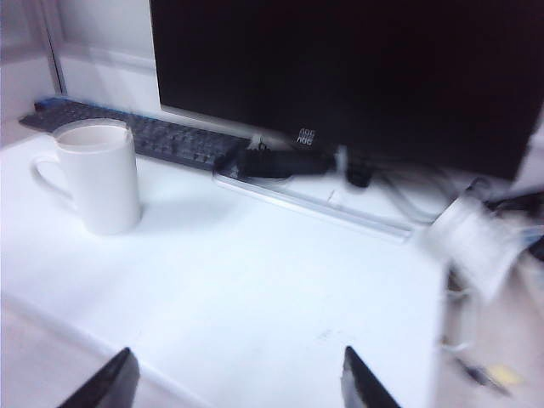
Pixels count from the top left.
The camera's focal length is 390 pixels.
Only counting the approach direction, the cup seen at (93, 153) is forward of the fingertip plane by 0.329 m.
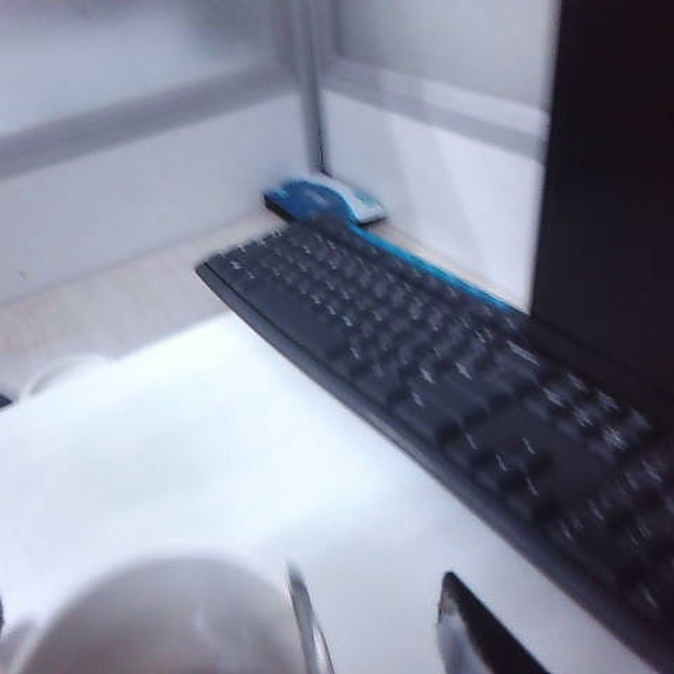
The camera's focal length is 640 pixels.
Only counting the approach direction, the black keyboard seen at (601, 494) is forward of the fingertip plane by 0.157 m.
